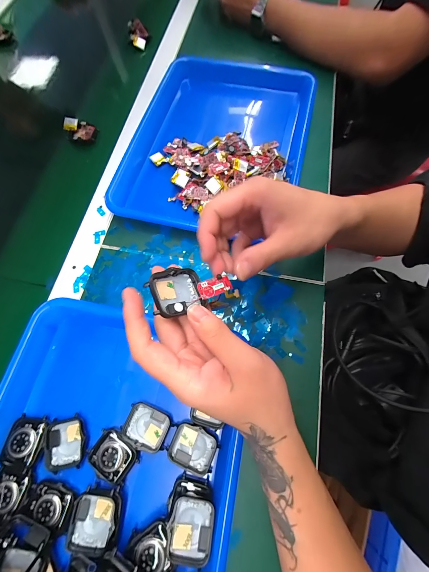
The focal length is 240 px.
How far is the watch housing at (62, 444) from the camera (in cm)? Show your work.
Endpoints: (65, 419), (65, 469)
Real size ~ 5.1 cm
Apparent size = 469 - 419 = 50 px
Depth = focal length * real size / apparent size = 240 * 5.1 / 50 = 24.5 cm
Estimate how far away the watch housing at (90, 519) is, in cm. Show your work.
Endpoints: (94, 489), (94, 557)
Real size ~ 6.2 cm
Apparent size = 557 - 489 = 68 px
Depth = focal length * real size / apparent size = 240 * 6.2 / 68 = 21.9 cm
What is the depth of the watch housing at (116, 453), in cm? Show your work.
Endpoints: (125, 441), (100, 476)
Real size ~ 4.3 cm
Apparent size = sqrt((125 - 100)**2 + (476 - 441)**2) = 43 px
Depth = focal length * real size / apparent size = 240 * 4.3 / 43 = 24.0 cm
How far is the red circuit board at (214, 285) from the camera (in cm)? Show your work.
Endpoints: (199, 293), (230, 281)
Real size ~ 2.8 cm
Apparent size = sqrt((230 - 199)**2 + (293 - 281)**2) = 33 px
Depth = focal length * real size / apparent size = 240 * 2.8 / 33 = 20.4 cm
